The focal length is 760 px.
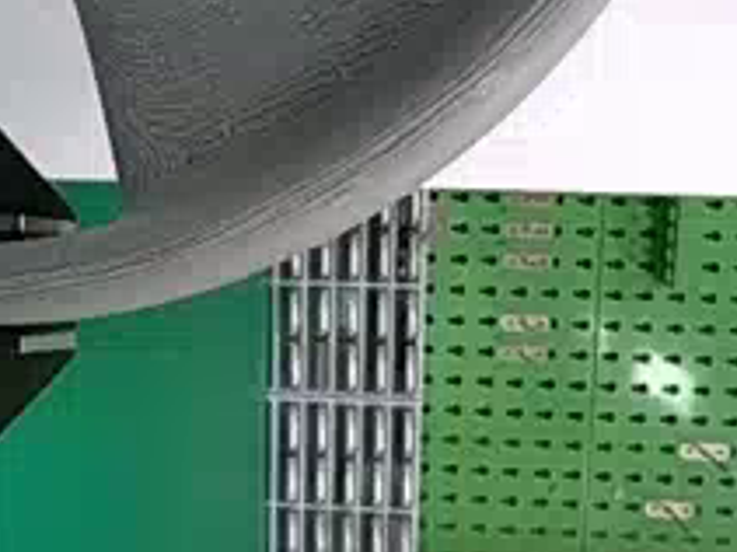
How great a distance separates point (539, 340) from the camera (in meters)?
1.22

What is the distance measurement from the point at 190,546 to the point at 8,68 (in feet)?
1.82

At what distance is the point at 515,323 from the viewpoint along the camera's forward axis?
4.016 ft

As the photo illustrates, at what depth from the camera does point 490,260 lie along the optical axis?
122.1cm

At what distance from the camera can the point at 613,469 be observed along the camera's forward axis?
122.3cm

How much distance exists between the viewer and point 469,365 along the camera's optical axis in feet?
4.05

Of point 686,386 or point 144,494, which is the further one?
point 686,386

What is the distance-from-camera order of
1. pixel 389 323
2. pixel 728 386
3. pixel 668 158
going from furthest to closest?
pixel 728 386
pixel 389 323
pixel 668 158

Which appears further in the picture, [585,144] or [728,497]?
[728,497]

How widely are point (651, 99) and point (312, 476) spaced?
2.869ft

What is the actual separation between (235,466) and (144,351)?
13.88 inches

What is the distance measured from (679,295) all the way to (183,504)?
33.18 inches

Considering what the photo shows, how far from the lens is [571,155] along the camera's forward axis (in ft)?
1.12

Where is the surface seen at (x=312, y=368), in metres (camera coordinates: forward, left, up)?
(1.096, 0.081, -0.134)

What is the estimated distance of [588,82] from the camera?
13.41 inches

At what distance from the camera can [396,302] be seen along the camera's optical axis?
1082 mm

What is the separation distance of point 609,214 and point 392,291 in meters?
0.39

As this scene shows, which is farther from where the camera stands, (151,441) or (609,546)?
(609,546)

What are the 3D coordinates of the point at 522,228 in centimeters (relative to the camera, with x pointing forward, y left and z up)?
(121.3, -24.7, 7.6)

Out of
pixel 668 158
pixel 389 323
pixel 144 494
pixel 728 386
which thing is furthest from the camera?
pixel 728 386

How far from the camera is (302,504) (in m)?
1.10

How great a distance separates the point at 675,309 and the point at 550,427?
0.28m

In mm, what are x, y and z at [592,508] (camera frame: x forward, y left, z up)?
(1231, -367, -383)
